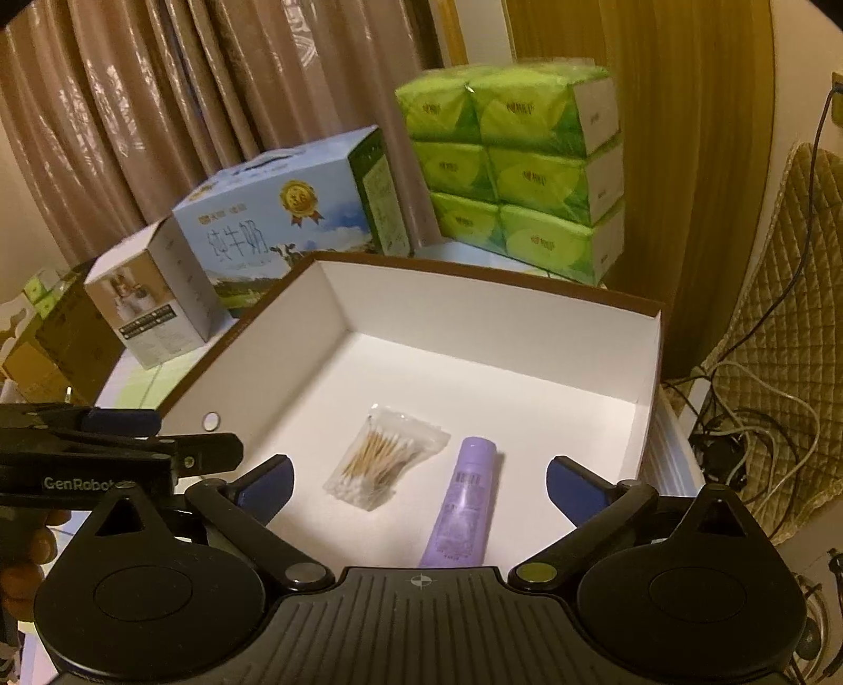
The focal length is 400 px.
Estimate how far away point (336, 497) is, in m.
0.319
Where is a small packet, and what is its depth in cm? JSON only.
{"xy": [393, 441], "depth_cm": 33.4}
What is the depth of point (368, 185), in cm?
40.1
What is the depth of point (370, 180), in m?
0.404
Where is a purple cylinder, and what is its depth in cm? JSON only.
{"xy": [461, 531], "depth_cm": 26.8}
